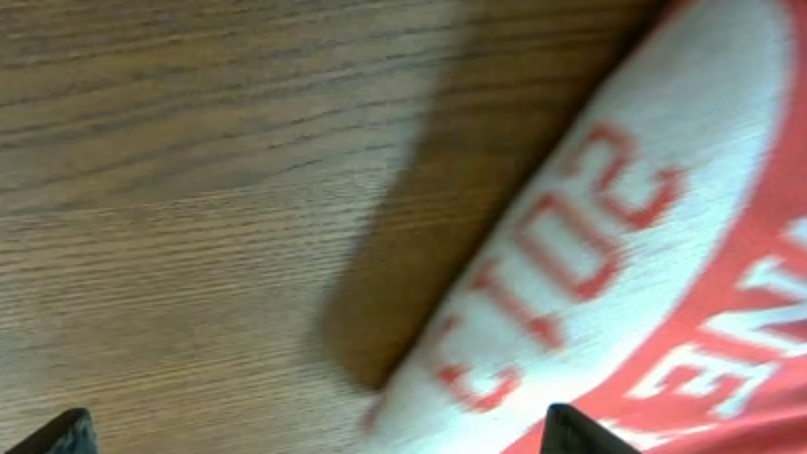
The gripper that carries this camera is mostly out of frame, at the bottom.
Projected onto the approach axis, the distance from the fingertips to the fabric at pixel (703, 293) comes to 6.3 cm.
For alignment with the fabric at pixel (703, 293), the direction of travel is right.
